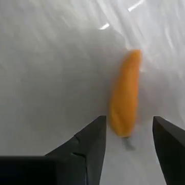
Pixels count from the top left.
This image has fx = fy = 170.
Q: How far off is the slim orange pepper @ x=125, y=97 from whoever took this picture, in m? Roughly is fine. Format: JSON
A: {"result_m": 0.11}
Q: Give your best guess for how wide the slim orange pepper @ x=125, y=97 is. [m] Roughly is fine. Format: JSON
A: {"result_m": 0.02}
